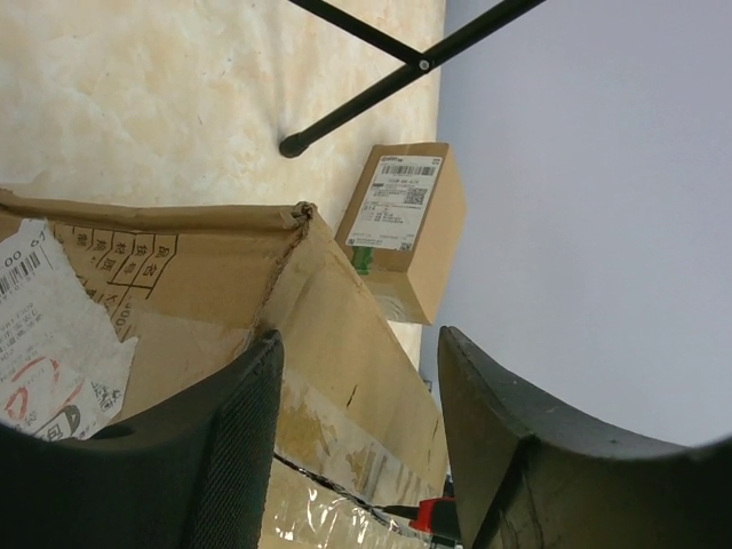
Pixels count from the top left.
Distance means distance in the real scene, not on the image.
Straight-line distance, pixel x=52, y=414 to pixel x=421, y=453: 0.20m.
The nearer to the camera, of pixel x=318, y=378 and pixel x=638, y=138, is pixel x=318, y=378.
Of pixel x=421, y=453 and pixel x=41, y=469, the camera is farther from pixel x=421, y=453.
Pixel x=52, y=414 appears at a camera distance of 0.16m.
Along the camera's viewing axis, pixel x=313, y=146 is 0.49m out.
